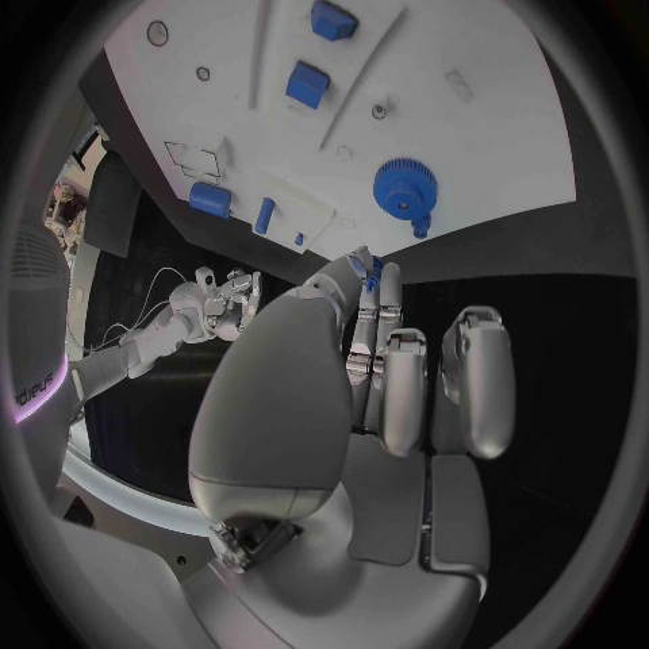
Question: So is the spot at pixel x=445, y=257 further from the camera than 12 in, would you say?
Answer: No

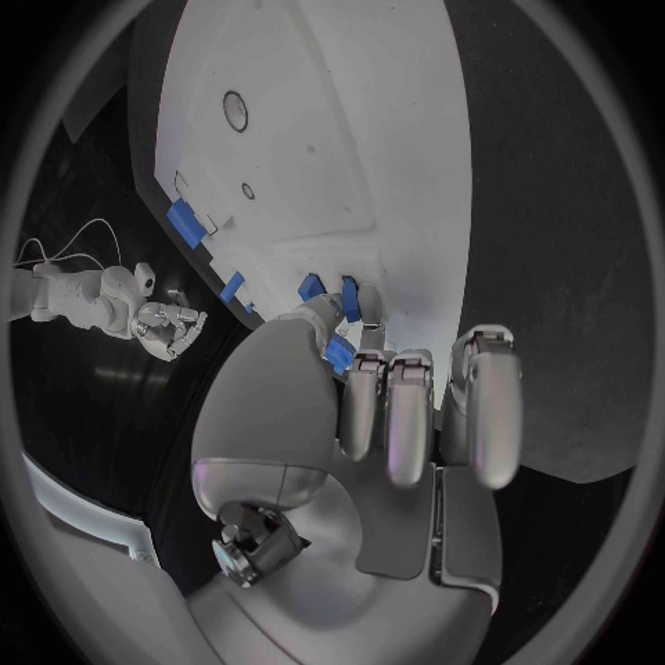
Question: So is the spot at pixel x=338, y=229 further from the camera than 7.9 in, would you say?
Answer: No

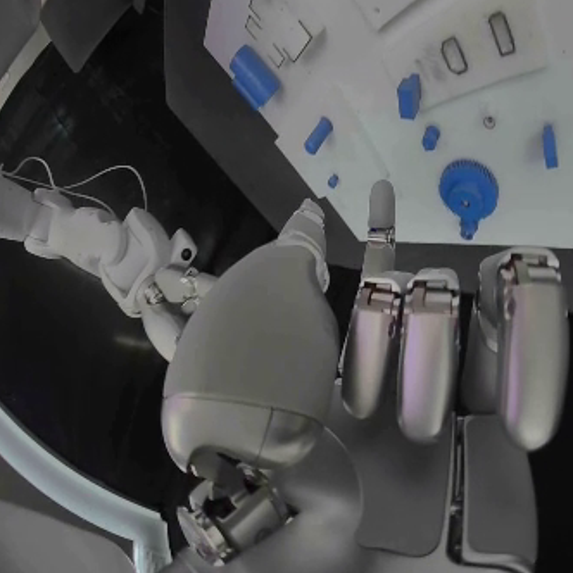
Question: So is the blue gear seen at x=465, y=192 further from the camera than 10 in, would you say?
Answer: No

